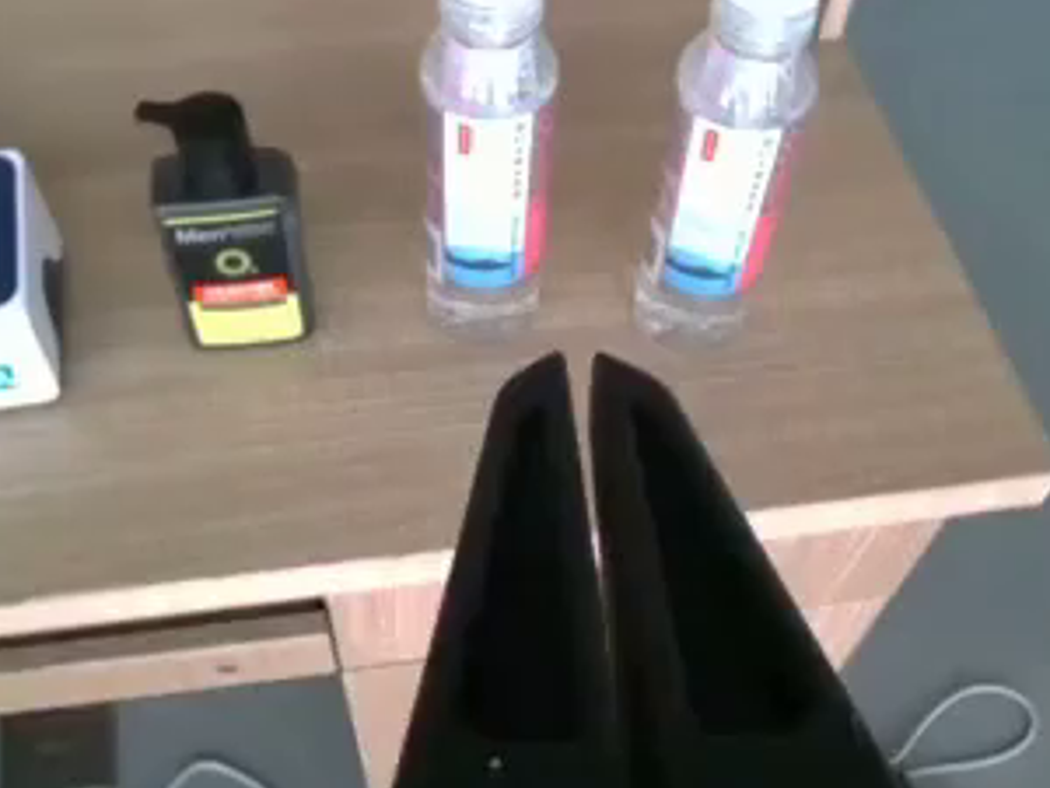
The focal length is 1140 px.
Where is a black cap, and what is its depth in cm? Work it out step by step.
Pixel: (208, 120)
Edges: (187, 95), (205, 198)
Apparent size = sqrt((205 - 187)^2 + (198 - 95)^2) = 105 px
Real size: about 4.3 cm
Distance from the camera = focal length * real size / apparent size = 1140 * 4.3 / 105 = 46.7 cm
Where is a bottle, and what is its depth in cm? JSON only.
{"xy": [750, 64], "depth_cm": 44.9}
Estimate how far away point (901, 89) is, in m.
1.774
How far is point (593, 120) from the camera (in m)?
0.685
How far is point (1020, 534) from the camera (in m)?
1.400
